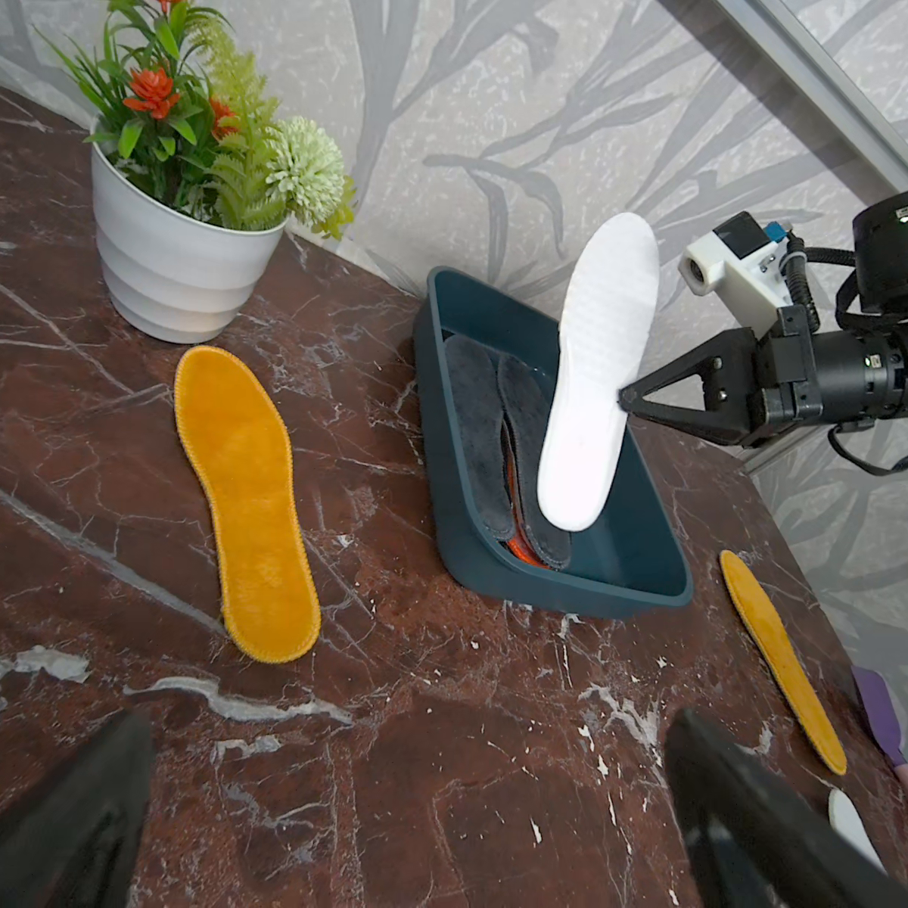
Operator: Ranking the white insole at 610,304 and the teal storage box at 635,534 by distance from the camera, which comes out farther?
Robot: the teal storage box
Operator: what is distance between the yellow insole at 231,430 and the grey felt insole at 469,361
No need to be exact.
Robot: about 0.26 m
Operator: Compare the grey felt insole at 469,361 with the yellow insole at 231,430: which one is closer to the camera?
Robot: the yellow insole
